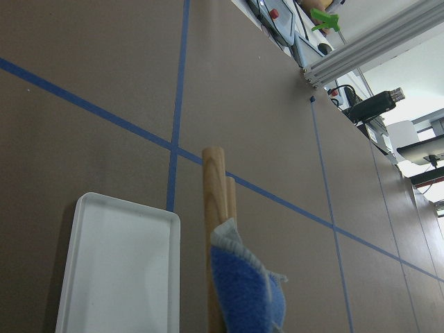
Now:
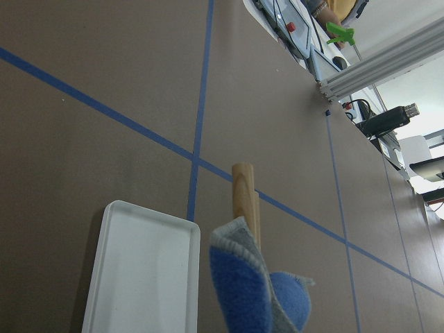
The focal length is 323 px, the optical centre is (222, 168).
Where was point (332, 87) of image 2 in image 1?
[316, 72]
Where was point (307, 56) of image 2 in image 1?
[292, 43]
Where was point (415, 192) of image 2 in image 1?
[403, 176]
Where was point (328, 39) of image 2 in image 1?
[313, 26]
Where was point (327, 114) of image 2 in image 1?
[311, 100]
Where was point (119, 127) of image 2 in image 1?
[91, 118]
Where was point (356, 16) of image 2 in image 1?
[341, 2]
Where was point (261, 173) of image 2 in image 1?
[244, 161]
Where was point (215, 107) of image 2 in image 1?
[194, 95]
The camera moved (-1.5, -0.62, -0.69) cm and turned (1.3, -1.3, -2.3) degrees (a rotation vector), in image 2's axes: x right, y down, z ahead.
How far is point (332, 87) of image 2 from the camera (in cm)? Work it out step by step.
In image 1: (316, 72)
Lens distortion: small
Without the rotation = (316, 72) rotated by (-1.3, 1.3, 2.3) degrees = (327, 83)
Parallax in x = 327 - 332 = -5 px, too small to triangulate
Estimated depth ≈ 78.8 cm
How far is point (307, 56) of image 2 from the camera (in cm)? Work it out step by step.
In image 1: (292, 43)
Lens distortion: small
Without the rotation = (292, 43) rotated by (-1.3, 1.3, 2.3) degrees = (304, 54)
Parallax in x = 304 - 307 = -3 px, too small to triangulate
Estimated depth ≈ 107.4 cm
